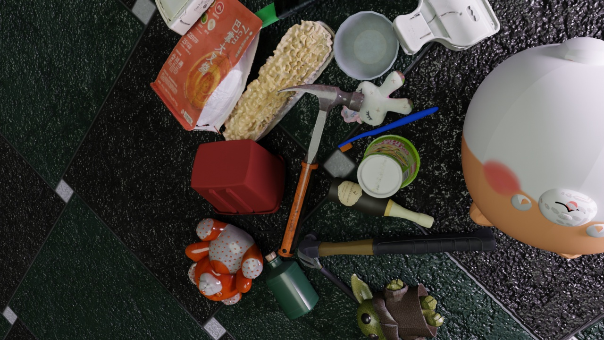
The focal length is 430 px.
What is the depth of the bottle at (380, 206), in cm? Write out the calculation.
Opposite edges: (330, 187), (432, 224)
True span across the view ~ 19.1 cm
Span in pixels = sqrt((432 - 330)**2 + (224 - 187)**2) = 109 px
Distance = focal length * true span / span in pixels = 430 * 19.1 / 109 = 75.3 cm
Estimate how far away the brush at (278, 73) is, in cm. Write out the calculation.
Opposite edges: (324, 23), (237, 139)
True span across the view ~ 25.9 cm
Span in pixels = sqrt((324 - 237)**2 + (139 - 23)**2) = 145 px
Distance = focal length * true span / span in pixels = 430 * 25.9 / 145 = 76.8 cm
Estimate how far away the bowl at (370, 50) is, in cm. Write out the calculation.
Opposite edges: (366, 11), (366, 80)
True span across the view ~ 11.3 cm
Span in pixels = 80 - 11 = 69 px
Distance = focal length * true span / span in pixels = 430 * 11.3 / 69 = 70.4 cm
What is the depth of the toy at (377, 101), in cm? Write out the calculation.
Opposite edges: (345, 122), (411, 100)
True span across the view ~ 11.6 cm
Span in pixels = sqrt((411 - 345)**2 + (122 - 100)**2) = 70 px
Distance = focal length * true span / span in pixels = 430 * 11.6 / 70 = 71.3 cm
